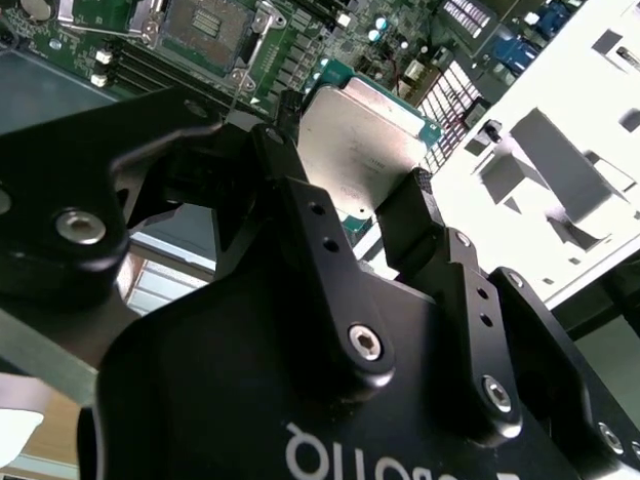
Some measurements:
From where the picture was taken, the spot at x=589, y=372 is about 0.102 m away.
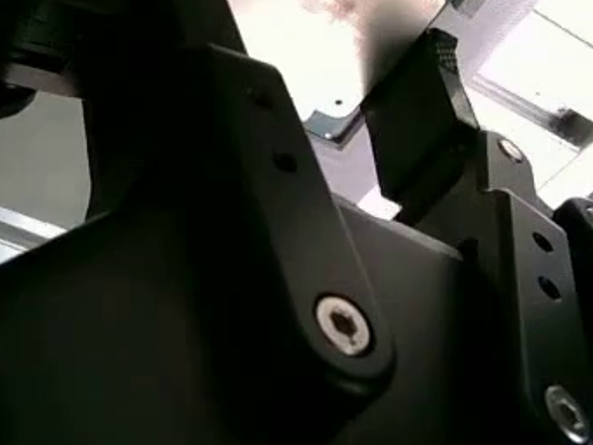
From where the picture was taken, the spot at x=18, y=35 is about 0.104 m away.
